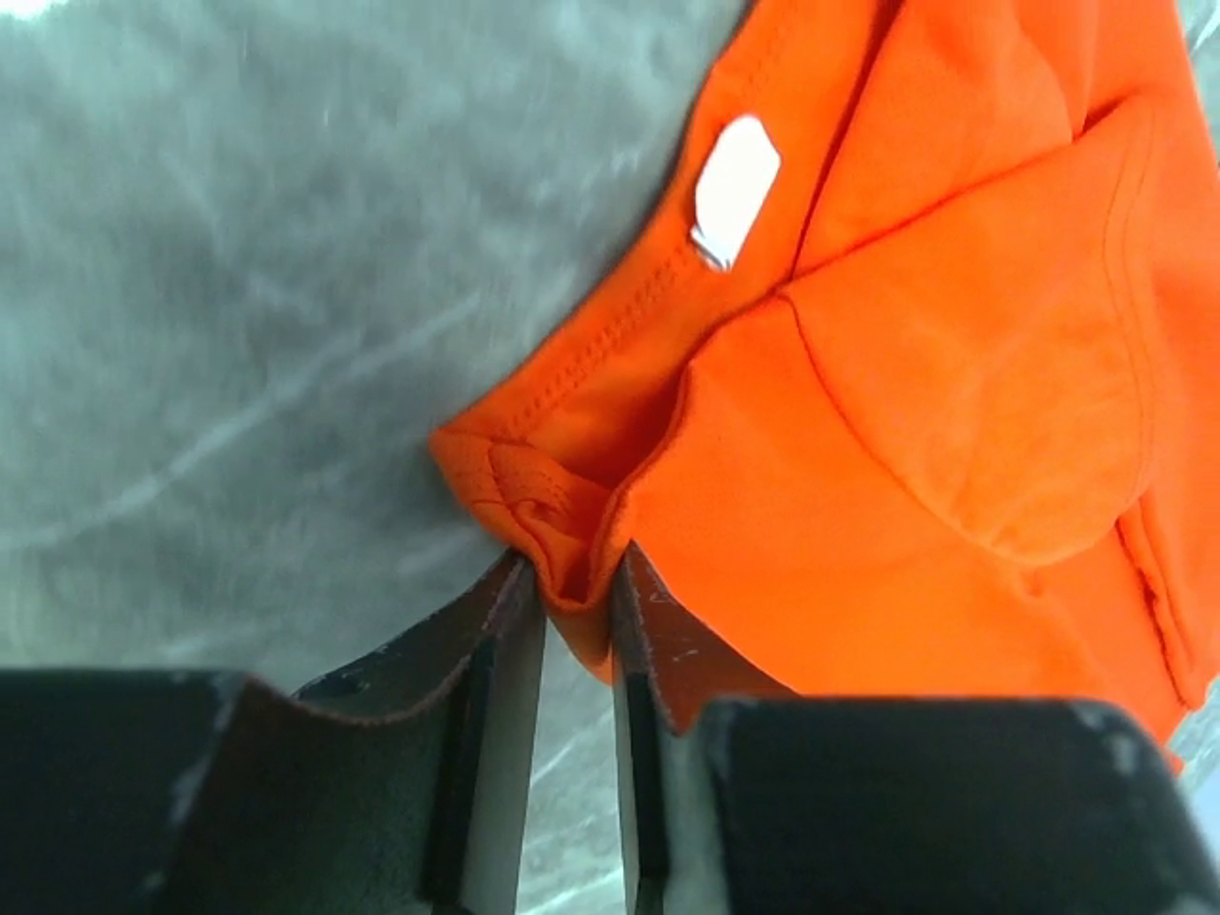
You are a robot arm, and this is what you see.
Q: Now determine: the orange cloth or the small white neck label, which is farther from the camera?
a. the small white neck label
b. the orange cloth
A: b
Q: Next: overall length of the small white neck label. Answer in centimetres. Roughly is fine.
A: 3 cm.
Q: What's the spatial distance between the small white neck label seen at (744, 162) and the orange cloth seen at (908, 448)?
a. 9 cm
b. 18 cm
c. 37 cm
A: a
